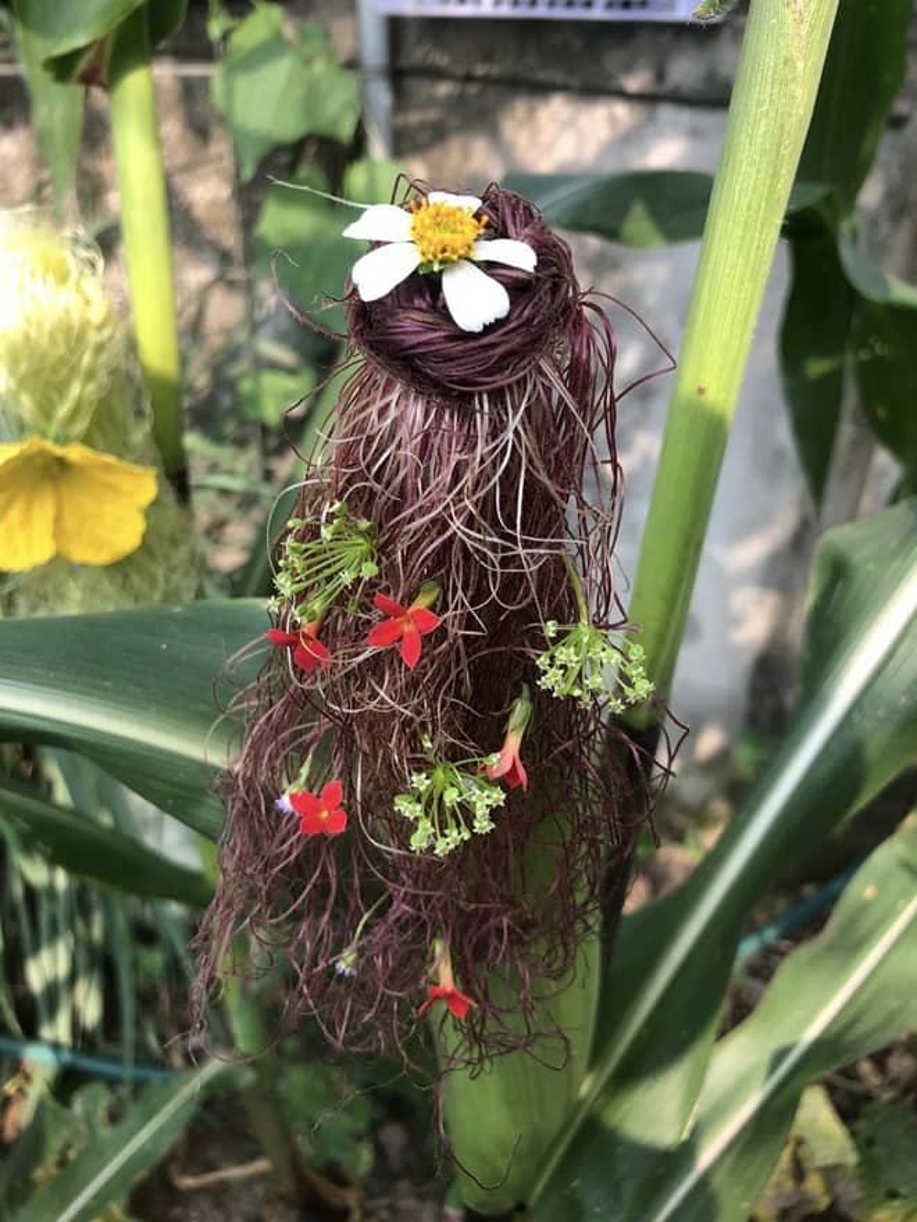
Q1. What's the camera's distance to point (914, 625)? Tell me briefly.
A1. Point (914, 625) is at a depth of 36.9 centimeters.

Q2. is the green corn husk at (521, 1079) behind the green flower cluster at (449, 803) depth-wise
True or false?
A2. true

Q3. Would the yellow petal at (100, 506) be more than 20 centimeters from the camera in this shot? True or false?
A3. true

Q4. Need the closer of point (870, 940) and the white daisy flower at (438, 252) to the camera. Use a full sentence.
A4. Of point (870, 940) and the white daisy flower at (438, 252), the lower depth value goes to the white daisy flower at (438, 252).

Q5. distance camera point (170, 769)
Use a full sentence.
A5. As far as I can tell, point (170, 769) is 33.0 centimeters from the camera.

Q6. In this picture, how far from the camera is point (703, 892)? Tell me briefly.
A6. The image puts point (703, 892) at a depth of 38.2 centimeters.

